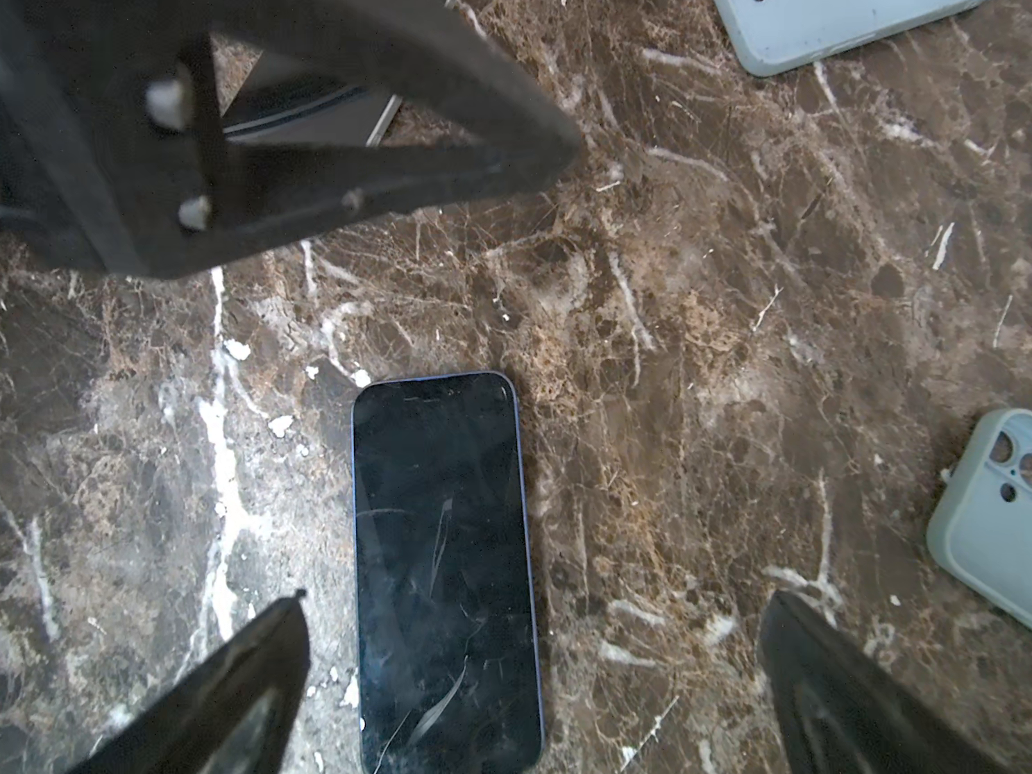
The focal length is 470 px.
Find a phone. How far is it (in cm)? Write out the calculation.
Location: (449, 662)
Opposite edges: (356, 577), (530, 571)
Span in the image = sqrt((530 - 356)^2 + (577 - 571)^2) = 174 px
Actual span: about 7.1 cm
Distance = focal length * actual span / span in the image = 470 * 7.1 / 174 = 19.2 cm
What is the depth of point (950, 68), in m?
0.25
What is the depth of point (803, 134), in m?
0.24
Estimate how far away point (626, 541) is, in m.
0.20
